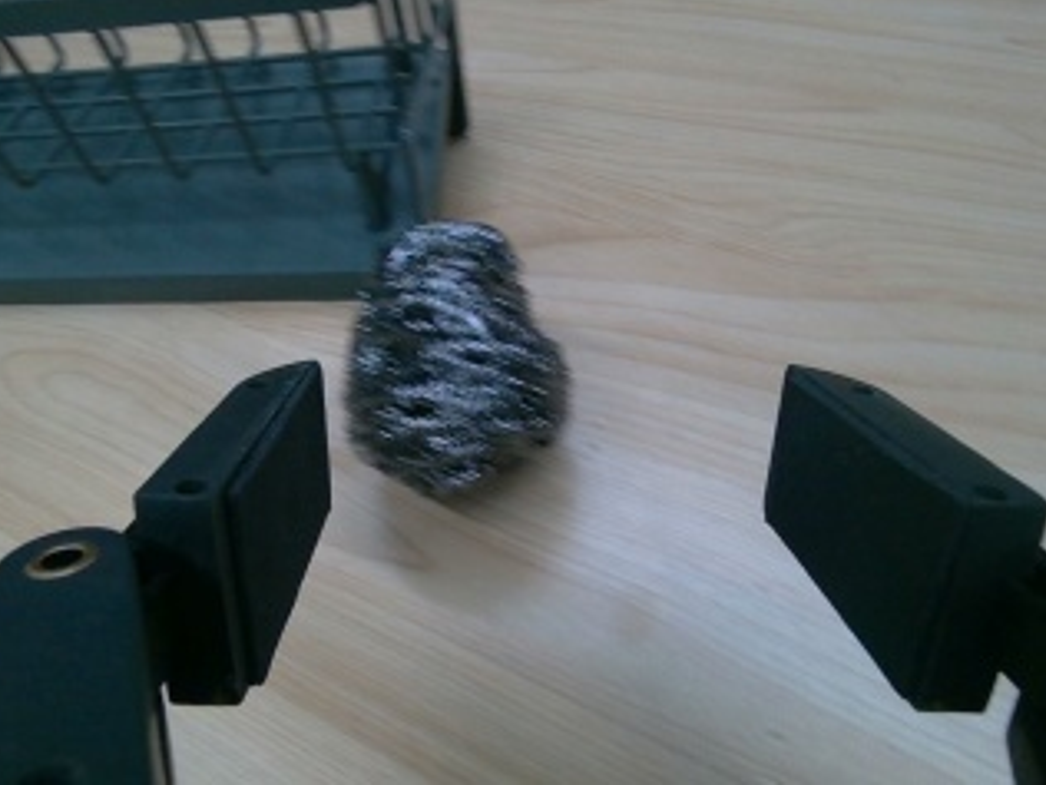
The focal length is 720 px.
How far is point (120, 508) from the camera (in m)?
0.203
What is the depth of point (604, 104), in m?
0.293
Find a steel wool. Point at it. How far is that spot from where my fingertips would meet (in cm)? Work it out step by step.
Where the fingertips would meet: at (545, 429), depth ~ 11.2 cm
Steel wool: at (455, 352), depth ~ 16.2 cm
Forward = object depth - fingertip depth = 16.2 - 11.2 = 5.0 cm
Right of the fingertips ~ -1.6 cm
Down from the fingertips ~ -1.4 cm
Straight-line distance = sqrt(forward**2 + right**2 + down**2) = sqrt(5.0**2 + (-1.6)**2 + (-1.4)**2) = 5.4 cm
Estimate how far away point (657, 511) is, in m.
0.184
